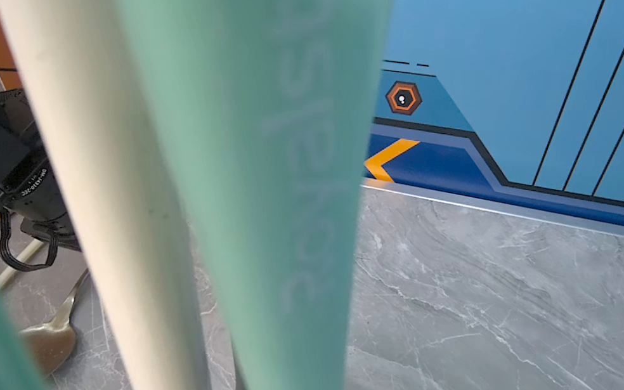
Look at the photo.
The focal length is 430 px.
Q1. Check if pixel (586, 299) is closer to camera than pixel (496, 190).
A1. Yes.

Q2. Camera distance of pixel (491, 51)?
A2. Around 51.2 centimetres.

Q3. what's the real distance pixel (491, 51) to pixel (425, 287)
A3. Around 27.0 centimetres.

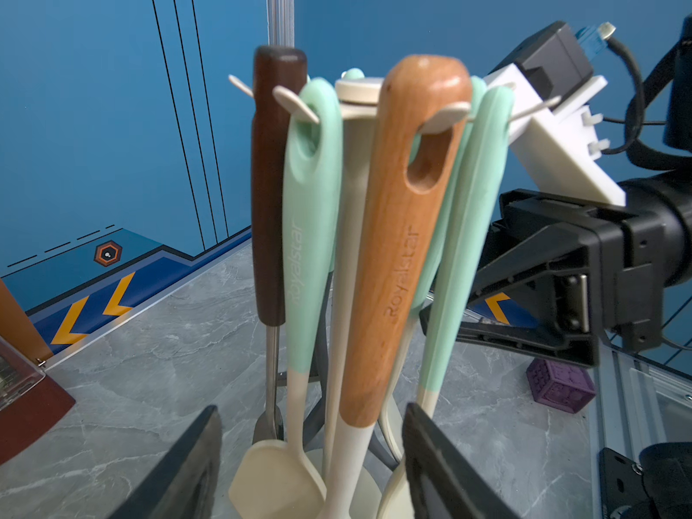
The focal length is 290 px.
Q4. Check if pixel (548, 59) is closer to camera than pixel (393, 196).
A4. No.

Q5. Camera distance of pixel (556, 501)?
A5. Around 38.9 centimetres.

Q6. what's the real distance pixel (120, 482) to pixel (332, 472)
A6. Around 35.0 centimetres.

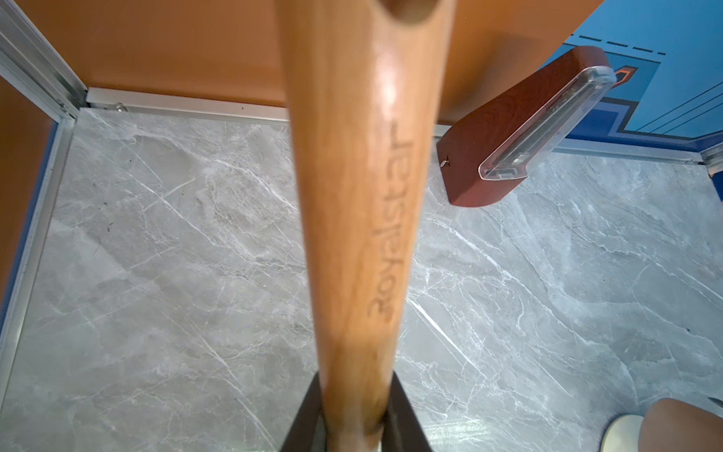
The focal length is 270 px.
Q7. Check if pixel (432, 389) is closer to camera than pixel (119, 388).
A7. No.

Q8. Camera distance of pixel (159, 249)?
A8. Around 30.3 centimetres.

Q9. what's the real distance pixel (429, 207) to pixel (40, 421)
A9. Around 46.2 centimetres.

